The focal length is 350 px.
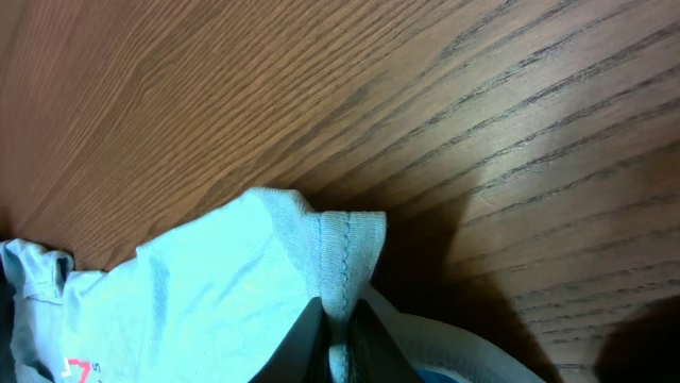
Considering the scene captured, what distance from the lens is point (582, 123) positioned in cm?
10.7

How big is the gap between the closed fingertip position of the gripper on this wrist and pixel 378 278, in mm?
64

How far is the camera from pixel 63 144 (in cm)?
32.9

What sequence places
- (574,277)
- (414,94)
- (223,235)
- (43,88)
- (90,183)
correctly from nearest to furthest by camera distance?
(574,277) → (414,94) → (223,235) → (90,183) → (43,88)

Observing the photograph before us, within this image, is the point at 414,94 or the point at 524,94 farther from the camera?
the point at 414,94

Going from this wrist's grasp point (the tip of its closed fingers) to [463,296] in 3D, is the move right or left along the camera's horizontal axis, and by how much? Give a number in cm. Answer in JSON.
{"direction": "right", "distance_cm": 5.0}

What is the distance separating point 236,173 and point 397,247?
10.3cm

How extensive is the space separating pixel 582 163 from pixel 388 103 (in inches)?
2.80

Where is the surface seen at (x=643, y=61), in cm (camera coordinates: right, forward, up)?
(8.7, 9.7, 3.7)

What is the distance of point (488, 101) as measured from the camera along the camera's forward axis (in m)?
0.121

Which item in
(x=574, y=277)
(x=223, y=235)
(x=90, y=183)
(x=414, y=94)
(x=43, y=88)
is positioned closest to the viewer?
(x=574, y=277)

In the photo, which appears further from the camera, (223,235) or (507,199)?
(223,235)

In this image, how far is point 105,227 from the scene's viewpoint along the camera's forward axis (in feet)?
0.993

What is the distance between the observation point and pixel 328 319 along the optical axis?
8.7 centimetres

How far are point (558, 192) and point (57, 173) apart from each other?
1.397 ft

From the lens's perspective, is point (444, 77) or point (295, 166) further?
point (295, 166)

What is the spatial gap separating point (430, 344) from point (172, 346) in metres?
0.212

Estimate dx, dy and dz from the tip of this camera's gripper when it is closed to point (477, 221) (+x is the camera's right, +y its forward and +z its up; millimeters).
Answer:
(53, 33, 23)

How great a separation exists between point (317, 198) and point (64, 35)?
0.967 feet

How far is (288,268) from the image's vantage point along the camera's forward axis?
0.180 m

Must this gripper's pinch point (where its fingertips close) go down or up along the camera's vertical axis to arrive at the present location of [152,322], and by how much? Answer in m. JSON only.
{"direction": "down", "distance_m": 0.068}

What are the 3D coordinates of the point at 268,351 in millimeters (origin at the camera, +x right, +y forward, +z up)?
(-40, 199, -94)

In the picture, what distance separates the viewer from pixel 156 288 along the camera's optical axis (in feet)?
0.825

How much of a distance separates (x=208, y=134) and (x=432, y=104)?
0.136m

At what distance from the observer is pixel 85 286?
33.6 centimetres

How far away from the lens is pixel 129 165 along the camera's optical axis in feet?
0.866

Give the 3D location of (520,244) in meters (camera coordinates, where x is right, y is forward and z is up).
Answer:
(0.065, 0.121, -0.019)
